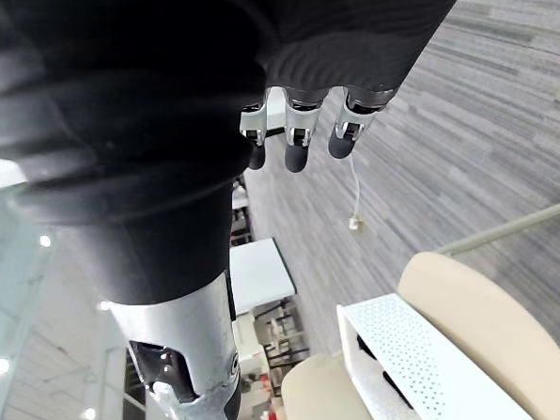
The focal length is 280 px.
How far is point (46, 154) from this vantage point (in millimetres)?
46

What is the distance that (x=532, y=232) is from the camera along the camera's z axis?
0.770 m

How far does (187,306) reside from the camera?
0.064 m

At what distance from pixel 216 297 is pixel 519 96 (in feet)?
3.059

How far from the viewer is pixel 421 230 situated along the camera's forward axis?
119.1 centimetres

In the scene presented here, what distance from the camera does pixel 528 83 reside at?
69.8 centimetres

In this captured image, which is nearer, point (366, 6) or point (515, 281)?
point (366, 6)

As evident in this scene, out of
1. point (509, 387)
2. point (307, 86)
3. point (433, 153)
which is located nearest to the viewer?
point (307, 86)

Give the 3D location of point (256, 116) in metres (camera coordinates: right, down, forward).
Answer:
(-0.012, -0.047, 0.145)

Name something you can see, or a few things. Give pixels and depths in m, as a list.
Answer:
- basket (433, 379): 0.486 m
- chair (478, 309): 0.467 m

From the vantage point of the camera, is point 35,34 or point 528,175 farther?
point 528,175

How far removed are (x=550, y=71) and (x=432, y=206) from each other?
20.92 inches

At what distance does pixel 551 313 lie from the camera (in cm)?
76.8

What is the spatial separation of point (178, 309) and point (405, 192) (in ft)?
4.201

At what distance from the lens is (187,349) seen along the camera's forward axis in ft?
0.221

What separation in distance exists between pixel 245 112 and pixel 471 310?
1.722ft

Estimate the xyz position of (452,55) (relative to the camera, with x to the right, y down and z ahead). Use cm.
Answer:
(49.3, -44.2, 85.8)

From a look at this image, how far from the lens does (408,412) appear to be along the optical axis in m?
0.650
